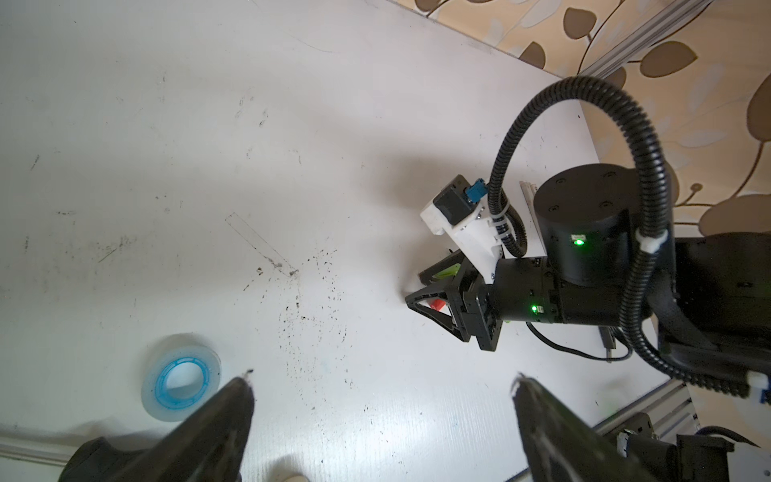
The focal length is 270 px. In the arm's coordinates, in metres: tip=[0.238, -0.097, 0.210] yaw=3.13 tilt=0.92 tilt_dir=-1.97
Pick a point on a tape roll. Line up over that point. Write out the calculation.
Tape roll: pixel (172, 399)
Spot straight below the gripper: (289, 366)
Error right in the image ≈ -0.088 m
Error up in the image ≈ -0.020 m
Image right, in the arm's axes = (cos(yaw), sin(yaw)) = (cos(3.13), sin(3.13)) = (-1.000, 0.012)
Image up, in the arm's axes = (-sin(yaw), cos(yaw)) = (-0.012, -1.000)
Move = error right · image right + error up · image up = -0.088 · (-1.000, 0.012) + (-0.020) · (-0.012, -1.000) = (0.088, 0.019) m
New position = tip + move = (0.238, -0.097) + (0.088, 0.019) = (0.326, -0.078) m
Length of the move = √(0.088² + 0.019²) = 0.090 m
Lined up already (within 0.02 m)? 0.090 ≥ 0.02, so no
